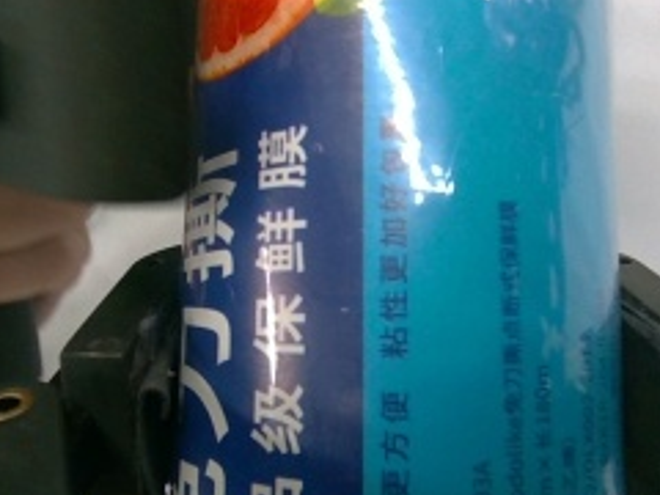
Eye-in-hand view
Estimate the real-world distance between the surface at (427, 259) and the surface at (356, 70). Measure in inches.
0.8 inches
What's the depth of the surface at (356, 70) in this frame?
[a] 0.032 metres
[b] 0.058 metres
[b] 0.058 metres
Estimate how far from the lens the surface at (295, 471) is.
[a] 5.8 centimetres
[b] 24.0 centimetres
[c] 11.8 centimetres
[a] 5.8 centimetres
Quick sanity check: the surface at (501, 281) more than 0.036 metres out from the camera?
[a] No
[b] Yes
[b] Yes
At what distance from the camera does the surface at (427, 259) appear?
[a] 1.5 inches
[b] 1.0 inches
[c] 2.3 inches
[c] 2.3 inches
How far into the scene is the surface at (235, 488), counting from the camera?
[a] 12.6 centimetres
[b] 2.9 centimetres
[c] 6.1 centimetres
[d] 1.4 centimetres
[c] 6.1 centimetres
